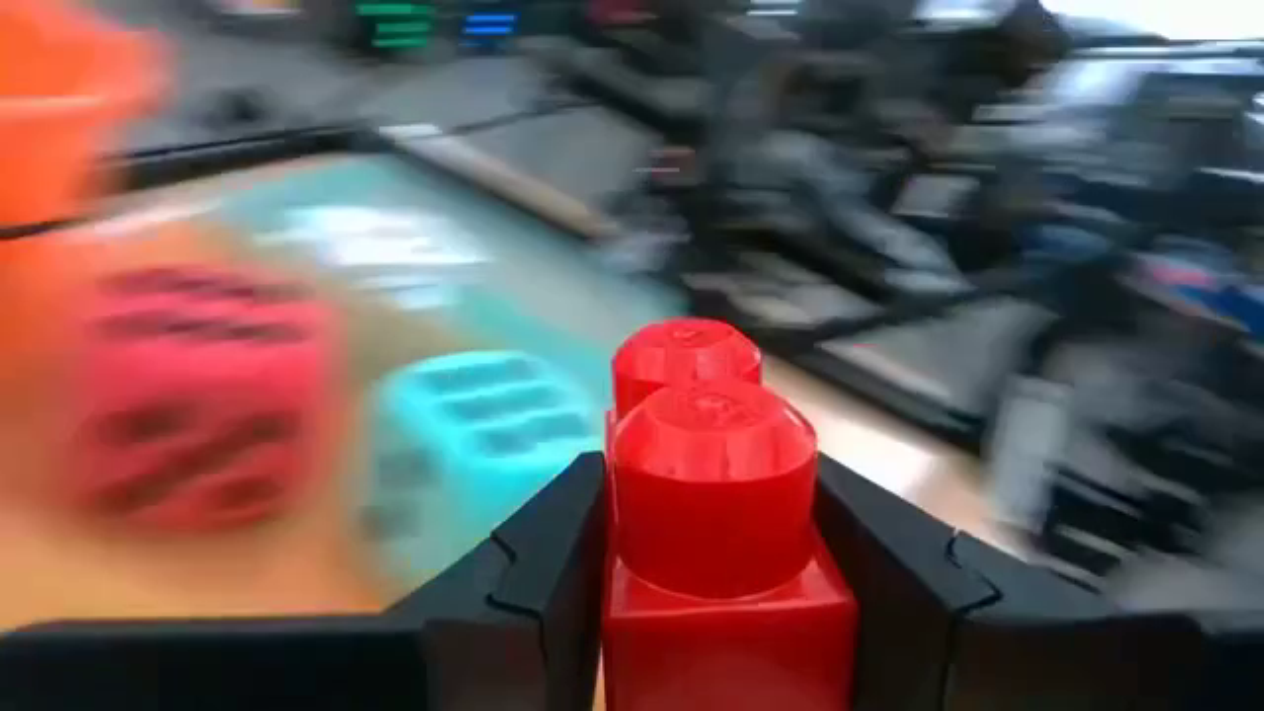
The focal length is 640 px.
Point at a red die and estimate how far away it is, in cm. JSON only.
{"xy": [204, 366], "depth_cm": 21.5}
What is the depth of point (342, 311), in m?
0.330
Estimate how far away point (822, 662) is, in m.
0.078
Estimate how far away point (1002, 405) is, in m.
0.661
